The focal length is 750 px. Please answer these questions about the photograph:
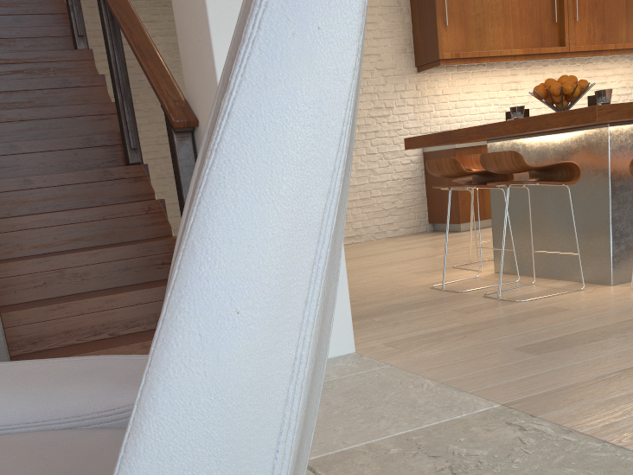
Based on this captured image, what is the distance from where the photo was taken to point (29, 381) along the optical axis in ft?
4.12

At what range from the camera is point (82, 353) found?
3.12 m

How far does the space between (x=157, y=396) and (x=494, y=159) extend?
356 centimetres

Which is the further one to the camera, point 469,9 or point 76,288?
point 469,9

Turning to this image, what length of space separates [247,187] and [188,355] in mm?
155

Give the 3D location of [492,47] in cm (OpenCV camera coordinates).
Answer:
(181, -192, 816)

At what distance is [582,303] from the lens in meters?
3.70

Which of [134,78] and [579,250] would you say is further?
[579,250]

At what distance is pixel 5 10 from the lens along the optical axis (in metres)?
5.32

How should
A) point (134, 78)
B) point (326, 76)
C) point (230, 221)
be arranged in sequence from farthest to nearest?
1. point (134, 78)
2. point (326, 76)
3. point (230, 221)

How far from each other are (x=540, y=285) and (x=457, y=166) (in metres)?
0.83

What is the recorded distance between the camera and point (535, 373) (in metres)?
2.61

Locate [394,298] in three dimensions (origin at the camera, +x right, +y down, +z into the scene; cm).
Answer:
(47, 36, 448)

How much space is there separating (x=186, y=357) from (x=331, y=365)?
96.8 inches

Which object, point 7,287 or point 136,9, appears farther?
point 136,9

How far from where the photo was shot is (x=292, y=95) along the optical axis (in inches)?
27.4

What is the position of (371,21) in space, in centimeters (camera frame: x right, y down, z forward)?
(56, -213, 806)

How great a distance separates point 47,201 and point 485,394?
259cm

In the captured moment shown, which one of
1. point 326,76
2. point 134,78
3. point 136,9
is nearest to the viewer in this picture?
point 326,76

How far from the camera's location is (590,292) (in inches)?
156

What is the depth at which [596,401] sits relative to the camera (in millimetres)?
2234

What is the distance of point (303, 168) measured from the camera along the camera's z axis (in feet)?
2.29

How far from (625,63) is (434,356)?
303 inches
